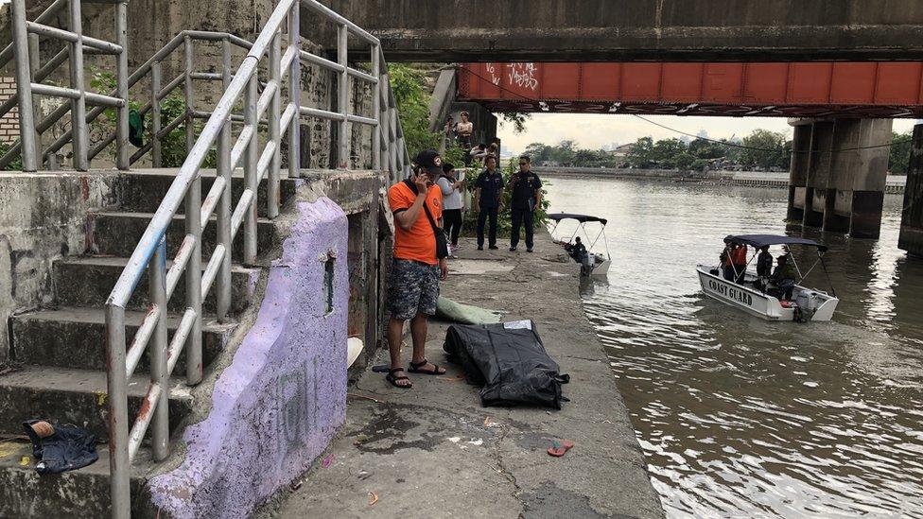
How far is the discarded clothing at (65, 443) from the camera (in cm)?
277.0
